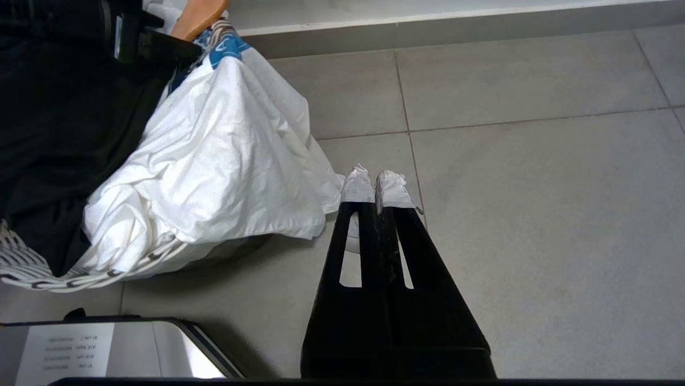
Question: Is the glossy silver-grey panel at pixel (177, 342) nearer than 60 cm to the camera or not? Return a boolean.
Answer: true

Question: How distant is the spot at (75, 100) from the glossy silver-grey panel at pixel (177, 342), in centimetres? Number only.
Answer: 30.6

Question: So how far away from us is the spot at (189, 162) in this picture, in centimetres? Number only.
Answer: 36.6

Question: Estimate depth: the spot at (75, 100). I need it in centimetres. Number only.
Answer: 39.6

